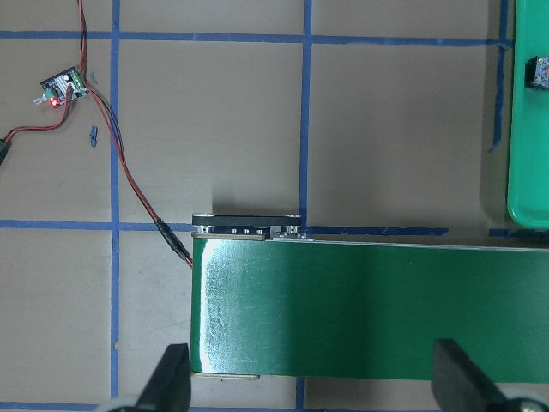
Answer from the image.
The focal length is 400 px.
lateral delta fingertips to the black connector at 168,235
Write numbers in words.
Left fifteen centimetres.
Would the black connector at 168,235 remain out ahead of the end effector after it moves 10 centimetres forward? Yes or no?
Yes.
